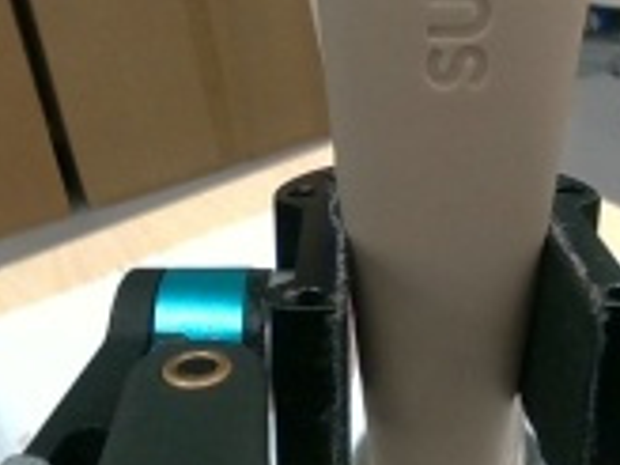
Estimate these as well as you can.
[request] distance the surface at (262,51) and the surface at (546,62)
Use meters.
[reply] about 2.105 meters
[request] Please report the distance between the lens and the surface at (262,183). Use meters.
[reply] about 0.701 meters
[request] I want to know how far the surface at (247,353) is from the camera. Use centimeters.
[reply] about 6.9 centimeters
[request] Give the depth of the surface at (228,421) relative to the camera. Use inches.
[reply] about 2.4 inches
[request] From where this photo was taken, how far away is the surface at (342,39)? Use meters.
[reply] about 0.077 meters
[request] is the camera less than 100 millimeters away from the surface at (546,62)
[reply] yes
